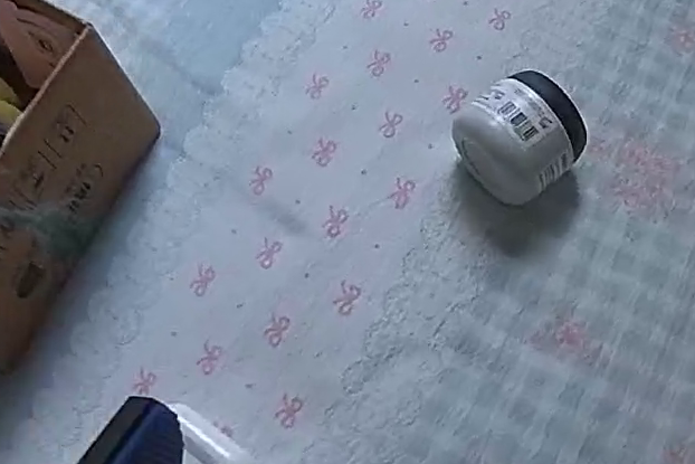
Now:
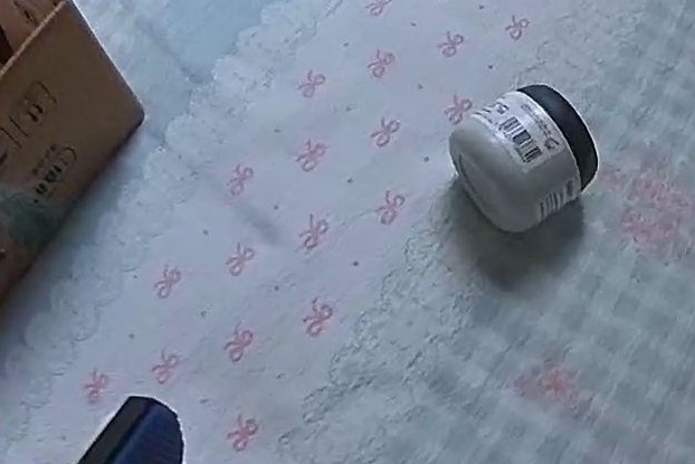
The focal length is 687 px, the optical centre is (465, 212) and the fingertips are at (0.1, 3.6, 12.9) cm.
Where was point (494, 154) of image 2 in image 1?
[495, 136]
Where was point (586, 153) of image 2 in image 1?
[576, 128]
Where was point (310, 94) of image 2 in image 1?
[316, 96]
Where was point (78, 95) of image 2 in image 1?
[104, 115]
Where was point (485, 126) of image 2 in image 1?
[484, 112]
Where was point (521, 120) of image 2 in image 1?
[516, 103]
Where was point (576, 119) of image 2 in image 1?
[564, 98]
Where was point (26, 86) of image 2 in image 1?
[57, 111]
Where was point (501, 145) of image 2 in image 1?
[500, 128]
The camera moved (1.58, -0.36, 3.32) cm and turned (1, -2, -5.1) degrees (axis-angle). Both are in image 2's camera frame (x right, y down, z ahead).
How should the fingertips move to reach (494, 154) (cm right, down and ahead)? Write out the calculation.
Same point in image 1: (495, 136)
Lens distortion: small
Without the rotation = (495, 136) rotated by (-1, 2, 5.1) degrees = (525, 152)
Parallax in x = 525 − 494 = 31 px
Pixels from centre = 525 − 465 = 60 px
Depth = (focal length × move right − pixels from centre × move ahead) / parallax = (687 × 1.58 − 60 × 3.32) / 31 = (1085.46 − 199.2) / 31 = 886.26 / 31 = 28.6 cm
Right of the camera = (x − centre x) × depth / focal length = (494 − 465) × 28.6 / 687 = 1.2 cm
Down from the camera = (y − centre y) × depth / focal length = (154 − 212) × 28.6 / 687 = -2.4 cm
Offset = (right, down, depth) − fingertips = (1.2, -2.4, 28.6) − (0.1, 3.6, 12.9) = (1.1, -6.0, 15.7) cm
Would closing now pinch that exact spot? no
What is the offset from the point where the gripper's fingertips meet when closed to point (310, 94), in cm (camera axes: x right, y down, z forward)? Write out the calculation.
Same point in image 1: (316, 96)
Lens distortion: small
Without the rotation = (316, 96) rotated by (-1, 2, 5.1) degrees = (352, 97)
Parallax in x = 352 − 310 = 42 px
Pixels from centre = 352 − 465 = -113 px
Depth = (focal length × move right − pixels from centre × move ahead) / parallax = (687 × 1.58 − (-113) × 3.32) / 42 = (1085.46 − (-375.16)) / 42 = 1460.62 / 42 = 34.8 cm
Right of the camera ≈ -8.1 cm
Down from the camera ≈ -6.2 cm
Offset = (right, down, depth) − fingertips = (-8.1, -6.2, 34.8) − (0.1, 3.6, 12.9) = (-8.2, -9.8, 21.9) cm
Would closing now pinch that exact spot? no
